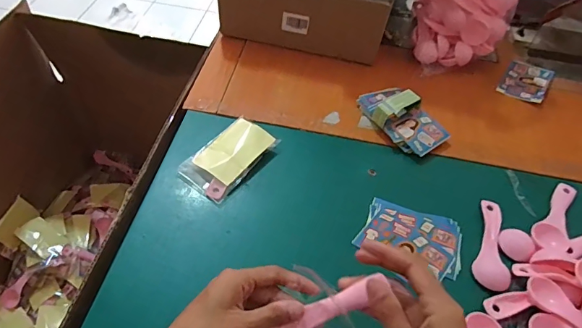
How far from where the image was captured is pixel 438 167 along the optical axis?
21.08 inches

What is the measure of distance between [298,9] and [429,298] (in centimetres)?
45.6

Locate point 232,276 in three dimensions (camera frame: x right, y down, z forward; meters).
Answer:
(-0.048, 0.091, 0.333)

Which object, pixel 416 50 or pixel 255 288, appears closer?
pixel 255 288

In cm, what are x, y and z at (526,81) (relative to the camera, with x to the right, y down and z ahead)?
(35.2, -12.5, 65.5)

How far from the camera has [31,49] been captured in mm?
729

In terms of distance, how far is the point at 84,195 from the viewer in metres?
0.898

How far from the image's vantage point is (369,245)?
13.01 inches

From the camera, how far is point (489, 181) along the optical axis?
1.723 ft

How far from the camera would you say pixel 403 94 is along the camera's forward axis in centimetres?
55.8

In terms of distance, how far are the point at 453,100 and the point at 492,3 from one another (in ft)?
0.518

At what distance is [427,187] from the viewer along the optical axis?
1.684 ft

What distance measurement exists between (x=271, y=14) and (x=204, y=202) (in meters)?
0.322

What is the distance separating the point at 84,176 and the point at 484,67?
879 millimetres

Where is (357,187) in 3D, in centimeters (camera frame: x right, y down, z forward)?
(7.8, 2.8, 50.2)

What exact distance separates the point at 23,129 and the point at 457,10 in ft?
2.610

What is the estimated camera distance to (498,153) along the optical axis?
1.855 ft

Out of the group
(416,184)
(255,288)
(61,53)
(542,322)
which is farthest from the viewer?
(61,53)

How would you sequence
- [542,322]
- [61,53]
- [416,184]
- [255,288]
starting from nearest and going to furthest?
[255,288], [542,322], [416,184], [61,53]

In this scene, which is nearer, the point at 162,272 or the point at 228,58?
the point at 162,272

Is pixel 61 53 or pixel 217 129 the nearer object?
pixel 217 129

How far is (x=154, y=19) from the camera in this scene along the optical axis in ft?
6.843

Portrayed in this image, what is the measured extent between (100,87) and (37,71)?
0.166 metres
